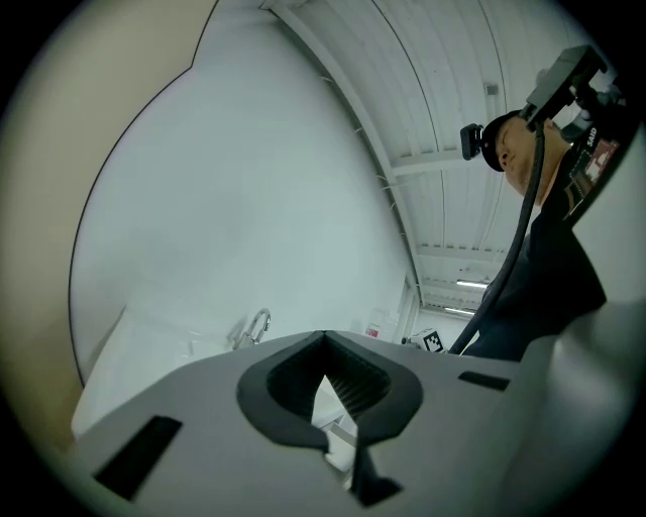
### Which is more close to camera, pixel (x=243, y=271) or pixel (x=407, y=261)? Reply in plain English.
In the depth comparison of pixel (x=243, y=271) and pixel (x=407, y=261), the closer one is pixel (x=243, y=271).

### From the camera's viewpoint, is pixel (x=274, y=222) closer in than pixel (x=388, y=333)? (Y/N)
Y

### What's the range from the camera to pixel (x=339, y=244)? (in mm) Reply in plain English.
Along the camera's viewing axis, pixel (x=339, y=244) is 1194 millimetres out.

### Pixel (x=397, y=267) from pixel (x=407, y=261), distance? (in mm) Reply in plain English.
Taking depth into account, pixel (x=397, y=267) and pixel (x=407, y=261) are 759 millimetres apart.

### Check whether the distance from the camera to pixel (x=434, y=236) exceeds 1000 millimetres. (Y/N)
Y

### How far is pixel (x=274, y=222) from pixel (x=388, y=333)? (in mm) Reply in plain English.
A string stretched from pixel (x=274, y=222) to pixel (x=388, y=333) would measure 1238 millimetres.

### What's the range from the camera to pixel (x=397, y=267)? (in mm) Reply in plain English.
Looking through the camera, pixel (x=397, y=267) is about 2428 millimetres away.

